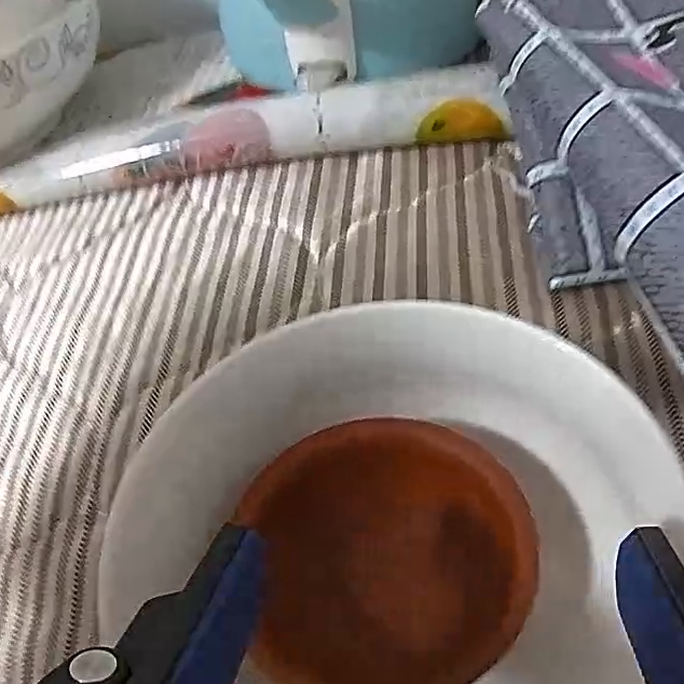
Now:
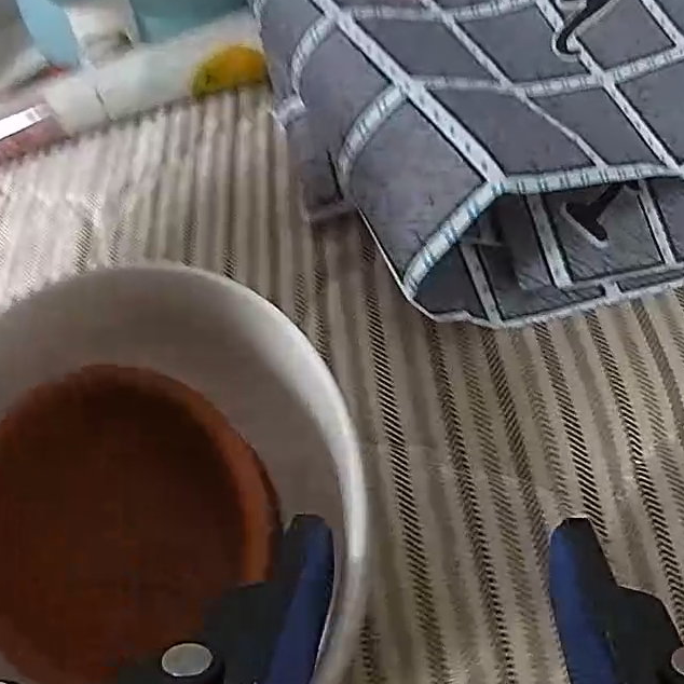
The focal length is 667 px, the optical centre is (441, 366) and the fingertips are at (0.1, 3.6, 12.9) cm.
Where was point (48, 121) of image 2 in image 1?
[261, 141]
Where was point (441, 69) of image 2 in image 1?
out of view
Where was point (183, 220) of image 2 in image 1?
[414, 265]
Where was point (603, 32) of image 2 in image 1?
out of view
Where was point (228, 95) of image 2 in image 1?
[451, 147]
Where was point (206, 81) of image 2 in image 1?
[432, 129]
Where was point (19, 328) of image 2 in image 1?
[280, 358]
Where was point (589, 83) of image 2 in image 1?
out of view
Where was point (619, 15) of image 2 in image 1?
out of view
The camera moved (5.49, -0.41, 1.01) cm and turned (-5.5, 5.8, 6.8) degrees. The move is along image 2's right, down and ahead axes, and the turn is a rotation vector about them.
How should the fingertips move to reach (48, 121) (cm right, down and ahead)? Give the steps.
In image 1: (261, 141)
Lens distortion: too large to triangulate
Depth ~ 24.4 cm
Right of the camera ~ -17.5 cm
Down from the camera ~ -10.9 cm
Offset = (right, down, depth) - fingertips = (-17.5, -10.9, 24.4) - (0.1, 3.6, 12.9) = (-17.6, -14.5, 11.5) cm
Would closing now pinch that exact spot? no
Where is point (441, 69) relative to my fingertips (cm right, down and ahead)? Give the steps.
In image 1: out of view, so can't triangulate
Depth ~ 17.5 cm
Right of the camera ~ 0.0 cm
Down from the camera ~ -8.4 cm
Offset = (right, down, depth) - fingertips = (0.0, -8.4, 17.5) - (0.1, 3.6, 12.9) = (-0.1, -12.0, 4.6) cm
Would closing now pinch that exact spot? no
